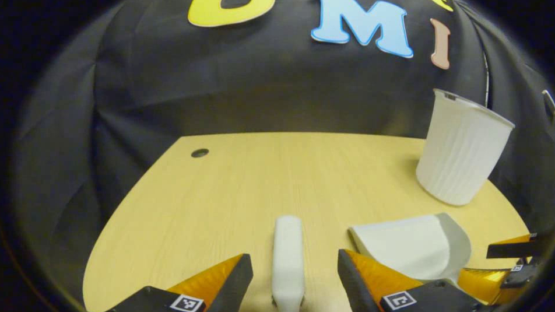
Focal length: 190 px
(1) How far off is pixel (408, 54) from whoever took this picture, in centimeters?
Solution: 33.3 cm
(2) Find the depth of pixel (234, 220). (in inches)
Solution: 10.3 in
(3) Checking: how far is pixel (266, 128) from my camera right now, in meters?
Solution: 0.556 m
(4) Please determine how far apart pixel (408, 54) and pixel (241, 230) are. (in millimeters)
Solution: 594 mm
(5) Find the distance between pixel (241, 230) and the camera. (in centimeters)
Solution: 24.4 cm
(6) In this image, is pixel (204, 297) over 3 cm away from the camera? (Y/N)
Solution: Y
